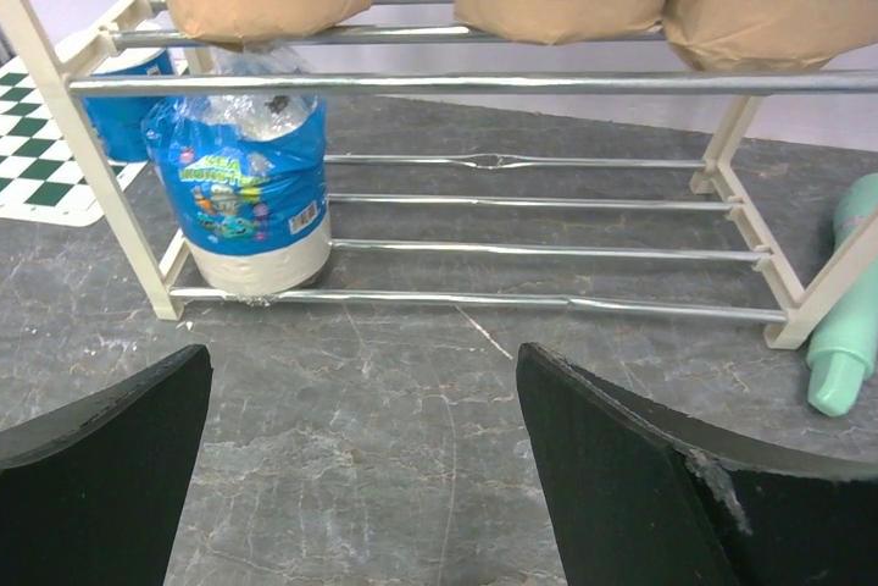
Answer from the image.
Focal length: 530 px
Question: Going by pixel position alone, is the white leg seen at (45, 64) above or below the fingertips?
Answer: In the camera image, the white leg seen at (45, 64) is above the fingertips.

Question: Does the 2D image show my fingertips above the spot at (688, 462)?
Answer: Yes.

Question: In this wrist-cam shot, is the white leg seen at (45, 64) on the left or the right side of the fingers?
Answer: Easy: left.

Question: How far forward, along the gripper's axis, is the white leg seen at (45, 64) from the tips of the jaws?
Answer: 169 mm from the fingertips.

